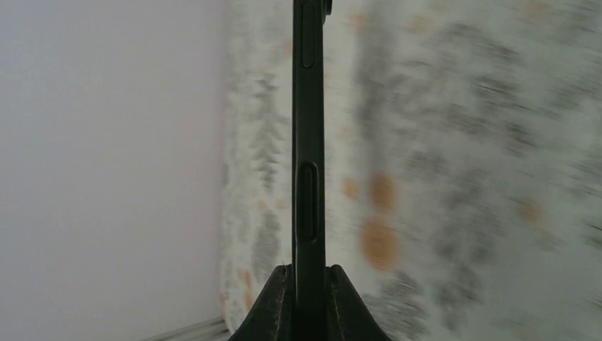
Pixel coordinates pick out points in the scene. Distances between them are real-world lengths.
the spot at pixel (x=493, y=177) to the spot at pixel (x=227, y=221) straight line - 0.475 metres
which nearer the spot at pixel (x=145, y=134) or the spot at pixel (x=440, y=95) - the spot at pixel (x=440, y=95)
spatial distance the spot at pixel (x=582, y=133) to the spot at pixel (x=258, y=277) - 0.409 metres
the spot at pixel (x=493, y=177)/the spot at pixel (x=258, y=277) closer to camera - the spot at pixel (x=493, y=177)
the spot at pixel (x=227, y=221) depth from viewpoint - 0.563 metres
distance from camera to the spot at pixel (x=582, y=133) - 0.131 metres
estimated depth of the spot at pixel (x=17, y=78) - 0.395 metres
point-to-point distance the spot at pixel (x=145, y=134)–the spot at pixel (x=440, y=95) - 0.455 metres
